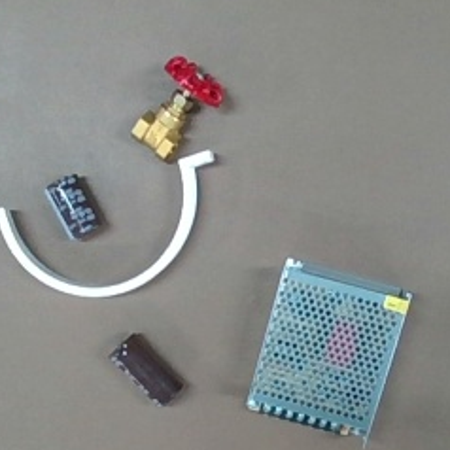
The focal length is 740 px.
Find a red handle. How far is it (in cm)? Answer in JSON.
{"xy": [205, 87], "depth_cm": 55.2}
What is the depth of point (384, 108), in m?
0.58
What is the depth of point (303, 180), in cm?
59.3
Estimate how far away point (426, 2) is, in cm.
56.7
